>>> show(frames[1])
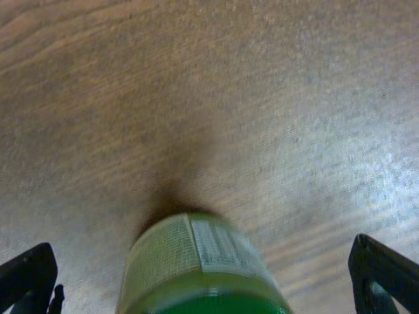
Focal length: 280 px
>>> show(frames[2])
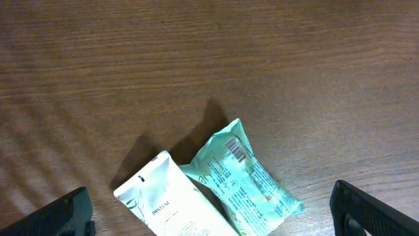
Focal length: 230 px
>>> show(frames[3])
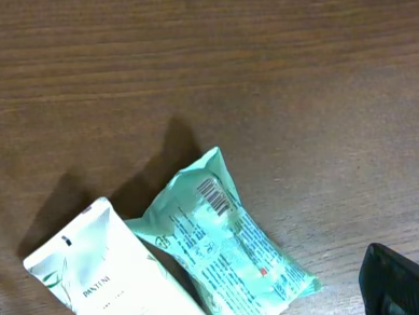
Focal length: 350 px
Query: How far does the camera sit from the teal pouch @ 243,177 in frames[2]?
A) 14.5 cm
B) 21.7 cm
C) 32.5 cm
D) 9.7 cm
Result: B)
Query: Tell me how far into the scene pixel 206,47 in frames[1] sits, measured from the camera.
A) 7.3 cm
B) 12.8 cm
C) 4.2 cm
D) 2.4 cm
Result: B)
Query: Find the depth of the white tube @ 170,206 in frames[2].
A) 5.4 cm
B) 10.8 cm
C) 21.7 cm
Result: C)
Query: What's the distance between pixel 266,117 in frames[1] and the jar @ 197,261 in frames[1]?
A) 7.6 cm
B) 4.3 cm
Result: A)
